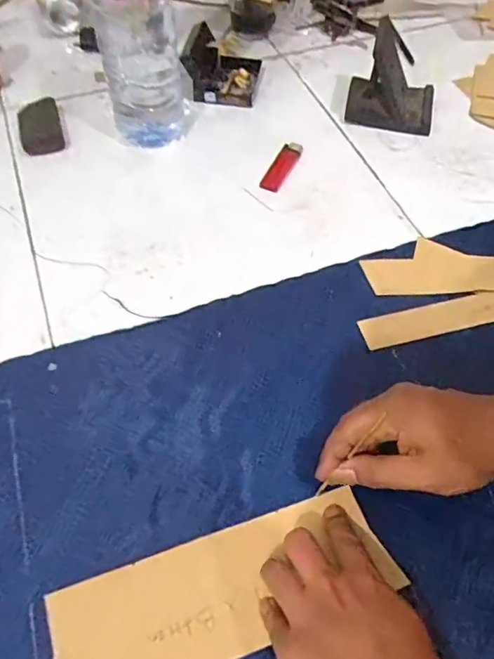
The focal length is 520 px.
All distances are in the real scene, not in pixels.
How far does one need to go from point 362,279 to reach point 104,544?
0.341m

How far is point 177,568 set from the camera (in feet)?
1.237

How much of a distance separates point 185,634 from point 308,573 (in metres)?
0.103

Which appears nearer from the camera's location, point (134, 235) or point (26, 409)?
point (26, 409)

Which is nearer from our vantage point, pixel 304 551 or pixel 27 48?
pixel 304 551

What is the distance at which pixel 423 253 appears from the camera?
55.1 centimetres

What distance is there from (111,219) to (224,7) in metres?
0.495

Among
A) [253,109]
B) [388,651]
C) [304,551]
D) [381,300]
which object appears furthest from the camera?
[253,109]

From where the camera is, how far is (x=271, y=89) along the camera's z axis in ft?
2.378

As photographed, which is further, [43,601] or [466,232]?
[466,232]

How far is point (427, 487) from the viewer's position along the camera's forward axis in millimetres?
353

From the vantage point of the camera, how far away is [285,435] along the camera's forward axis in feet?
1.439

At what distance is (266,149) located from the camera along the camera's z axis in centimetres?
63.8

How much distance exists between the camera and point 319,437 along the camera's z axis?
17.13 inches

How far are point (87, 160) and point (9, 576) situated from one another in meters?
0.465

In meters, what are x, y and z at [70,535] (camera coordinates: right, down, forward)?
(-0.133, 0.155, 0.391)

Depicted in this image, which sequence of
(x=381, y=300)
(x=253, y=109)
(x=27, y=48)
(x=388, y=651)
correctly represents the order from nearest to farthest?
(x=388, y=651), (x=381, y=300), (x=253, y=109), (x=27, y=48)

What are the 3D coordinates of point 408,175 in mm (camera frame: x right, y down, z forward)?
(194, -184, 623)

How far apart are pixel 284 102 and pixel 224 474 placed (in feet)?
1.681

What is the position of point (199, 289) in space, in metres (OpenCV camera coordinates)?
(-0.048, -0.040, 0.528)

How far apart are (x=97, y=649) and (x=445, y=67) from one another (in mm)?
837

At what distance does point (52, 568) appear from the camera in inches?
14.73

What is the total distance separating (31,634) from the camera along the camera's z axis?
35.2 centimetres
